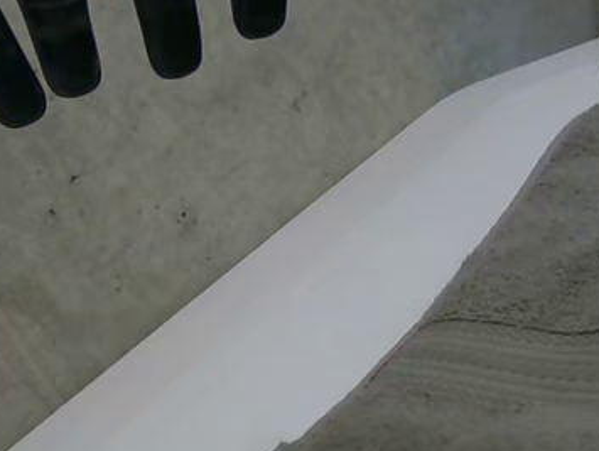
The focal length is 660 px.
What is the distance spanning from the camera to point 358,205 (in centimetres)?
66.4

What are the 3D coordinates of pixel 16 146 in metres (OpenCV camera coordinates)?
(-0.260, -0.072, 0.602)

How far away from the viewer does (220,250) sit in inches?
27.96

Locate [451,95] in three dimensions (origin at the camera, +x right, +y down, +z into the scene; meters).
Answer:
(0.202, -0.173, 0.910)

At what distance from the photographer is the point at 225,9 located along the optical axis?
29.44 inches

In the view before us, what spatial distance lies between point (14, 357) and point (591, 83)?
1.847 feet

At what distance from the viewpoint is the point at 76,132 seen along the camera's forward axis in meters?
0.637

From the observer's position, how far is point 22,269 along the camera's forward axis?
593 mm

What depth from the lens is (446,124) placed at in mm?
775

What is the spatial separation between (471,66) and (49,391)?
72.0 centimetres

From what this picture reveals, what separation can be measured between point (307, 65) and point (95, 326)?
0.398 meters

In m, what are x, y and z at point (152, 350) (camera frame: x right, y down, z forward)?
(-0.135, 0.115, 0.598)

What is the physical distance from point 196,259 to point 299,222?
0.121m

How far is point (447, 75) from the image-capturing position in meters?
0.945

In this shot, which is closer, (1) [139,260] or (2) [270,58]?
(1) [139,260]

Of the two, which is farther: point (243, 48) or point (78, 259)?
point (243, 48)

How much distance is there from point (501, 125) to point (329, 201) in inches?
8.03

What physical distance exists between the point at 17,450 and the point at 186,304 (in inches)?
8.37

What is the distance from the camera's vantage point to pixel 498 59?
3.325 feet

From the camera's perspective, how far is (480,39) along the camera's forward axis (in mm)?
993
